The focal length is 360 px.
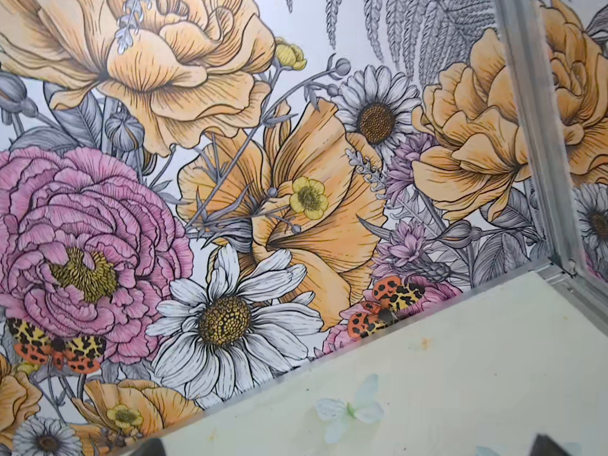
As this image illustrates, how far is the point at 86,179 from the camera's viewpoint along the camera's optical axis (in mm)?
575

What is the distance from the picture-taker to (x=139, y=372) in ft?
2.242

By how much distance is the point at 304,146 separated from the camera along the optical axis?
1.772ft

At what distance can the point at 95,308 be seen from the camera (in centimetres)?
64.4

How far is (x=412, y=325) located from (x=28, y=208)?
0.611 metres

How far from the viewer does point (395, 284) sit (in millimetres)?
607

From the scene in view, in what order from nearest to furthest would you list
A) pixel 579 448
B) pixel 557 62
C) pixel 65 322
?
pixel 579 448
pixel 557 62
pixel 65 322

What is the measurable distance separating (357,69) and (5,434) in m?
0.894

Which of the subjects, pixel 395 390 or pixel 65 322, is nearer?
pixel 395 390

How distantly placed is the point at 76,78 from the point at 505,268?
27.36 inches

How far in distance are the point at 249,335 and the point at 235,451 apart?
0.171 metres

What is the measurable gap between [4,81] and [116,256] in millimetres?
253

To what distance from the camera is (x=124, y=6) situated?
50.1 cm

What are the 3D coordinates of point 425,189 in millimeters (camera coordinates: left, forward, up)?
(-191, 551, 54)

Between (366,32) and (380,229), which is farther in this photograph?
(380,229)

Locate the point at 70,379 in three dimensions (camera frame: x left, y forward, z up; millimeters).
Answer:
(416, 696, -258)

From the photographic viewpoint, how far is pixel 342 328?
640 millimetres

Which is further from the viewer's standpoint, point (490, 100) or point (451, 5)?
point (490, 100)

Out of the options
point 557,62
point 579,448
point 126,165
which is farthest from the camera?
point 126,165

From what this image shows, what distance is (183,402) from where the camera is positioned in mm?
705

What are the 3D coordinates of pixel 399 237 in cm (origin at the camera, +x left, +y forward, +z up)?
(-15.8, 57.8, -1.6)

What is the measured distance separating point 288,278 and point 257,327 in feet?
0.352

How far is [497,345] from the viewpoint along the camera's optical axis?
0.454 m
